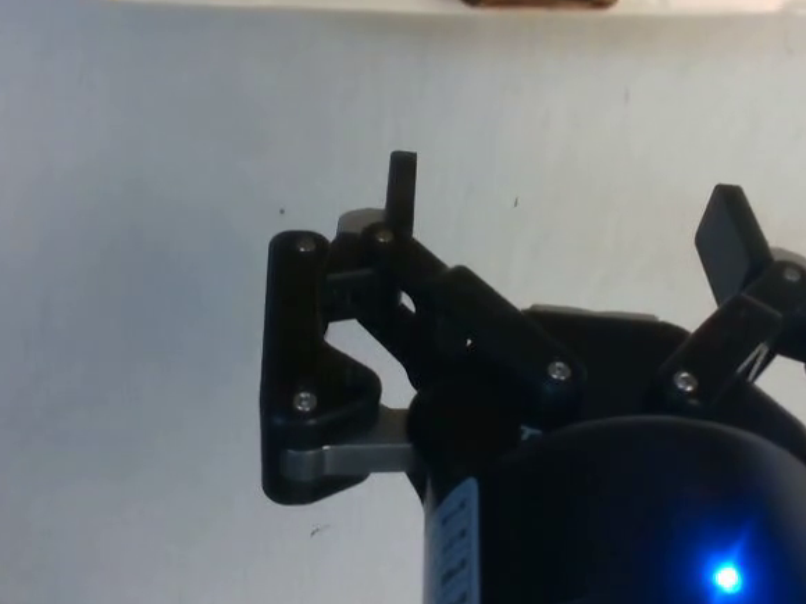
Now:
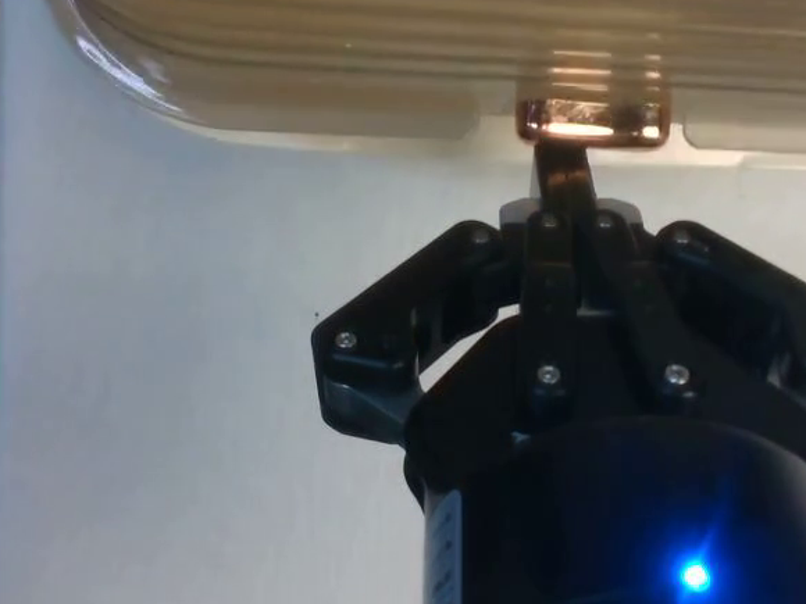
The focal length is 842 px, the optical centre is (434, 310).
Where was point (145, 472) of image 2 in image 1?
[106, 393]
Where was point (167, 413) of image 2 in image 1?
[123, 327]
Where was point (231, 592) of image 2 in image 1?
[214, 515]
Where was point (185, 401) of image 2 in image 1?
[142, 315]
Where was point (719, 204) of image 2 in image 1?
[760, 62]
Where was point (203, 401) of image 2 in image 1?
[162, 314]
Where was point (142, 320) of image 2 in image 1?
[82, 223]
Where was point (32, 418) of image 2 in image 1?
out of view
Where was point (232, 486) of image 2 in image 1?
[205, 405]
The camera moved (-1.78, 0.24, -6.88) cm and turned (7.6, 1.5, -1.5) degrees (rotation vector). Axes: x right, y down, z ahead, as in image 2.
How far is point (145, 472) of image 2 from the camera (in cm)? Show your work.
Match in image 1: (106, 393)
Lens distortion: small
With the camera's turn undone = (106, 393) rotated by (-7.6, -1.5, 1.5) degrees = (69, 500)
Shift in x = 69 - 145 = -76 px
Pixels from centre = 69 - 434 = -365 px
Depth = (focal length × move right - pixels from centre × move ahead) / shift = (842 × (-1.78) - (-365) × (-6.88)) / (-76) = (-1498.76 - 2511.2) / (-76) = -4009.96 / (-76) = 52.8 cm
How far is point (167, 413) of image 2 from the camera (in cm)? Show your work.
Match in image 1: (123, 327)
Lens distortion: small
With the camera's turn undone = (123, 327) rotated by (-7.6, -1.5, 1.5) degrees = (92, 432)
Shift in x = 92 - 167 = -75 px
Pixels from centre = 92 - 434 = -342 px
Depth = (focal length × move right - pixels from centre × move ahead) / shift = (842 × (-1.78) - (-342) × (-6.88)) / (-75) = (-1498.76 - 2352.96) / (-75) = -3851.72 / (-75) = 51.4 cm
